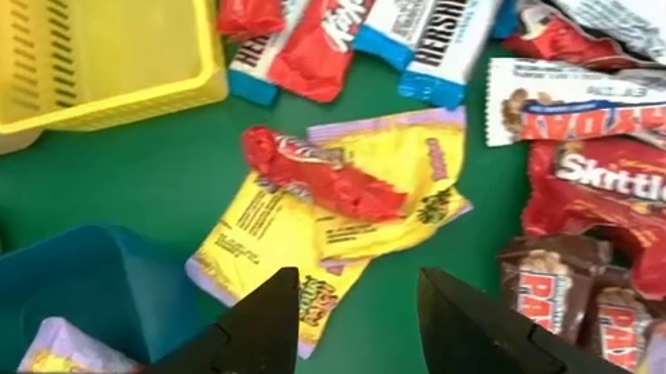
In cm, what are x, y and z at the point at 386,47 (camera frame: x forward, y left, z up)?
(23.1, -2.6, 7.0)

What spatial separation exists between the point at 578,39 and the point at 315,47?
0.12m

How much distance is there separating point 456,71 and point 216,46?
11.7 centimetres

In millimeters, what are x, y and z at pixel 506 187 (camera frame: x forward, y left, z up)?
(225, -84, 0)

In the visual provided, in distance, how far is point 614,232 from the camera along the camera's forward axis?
0.636 ft

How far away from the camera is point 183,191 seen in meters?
0.24

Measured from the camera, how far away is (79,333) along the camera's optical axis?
204mm

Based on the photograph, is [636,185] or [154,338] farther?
[636,185]

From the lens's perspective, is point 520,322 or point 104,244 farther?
point 104,244

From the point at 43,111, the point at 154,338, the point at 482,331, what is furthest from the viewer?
the point at 43,111

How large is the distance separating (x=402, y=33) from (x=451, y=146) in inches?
2.48

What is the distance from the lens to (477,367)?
73mm

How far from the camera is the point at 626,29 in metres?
0.20

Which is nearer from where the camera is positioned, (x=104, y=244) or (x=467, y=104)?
(x=104, y=244)

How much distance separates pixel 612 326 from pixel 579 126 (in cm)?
8.6

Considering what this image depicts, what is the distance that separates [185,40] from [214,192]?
90 mm

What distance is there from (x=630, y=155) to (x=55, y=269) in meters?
0.28

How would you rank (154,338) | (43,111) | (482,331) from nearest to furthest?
(482,331) → (154,338) → (43,111)

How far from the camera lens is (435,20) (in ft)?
0.75

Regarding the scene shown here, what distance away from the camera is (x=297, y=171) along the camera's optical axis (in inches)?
8.49

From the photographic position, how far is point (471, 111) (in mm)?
232

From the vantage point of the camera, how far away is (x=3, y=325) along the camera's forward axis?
0.23 m

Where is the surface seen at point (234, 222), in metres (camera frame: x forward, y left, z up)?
(0.226, 0.051, -0.019)
